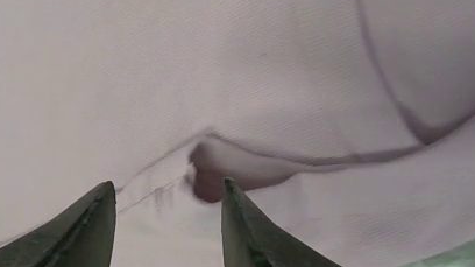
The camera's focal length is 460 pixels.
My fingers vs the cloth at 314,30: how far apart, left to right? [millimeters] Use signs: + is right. +60
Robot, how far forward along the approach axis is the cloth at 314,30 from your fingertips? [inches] 3.0
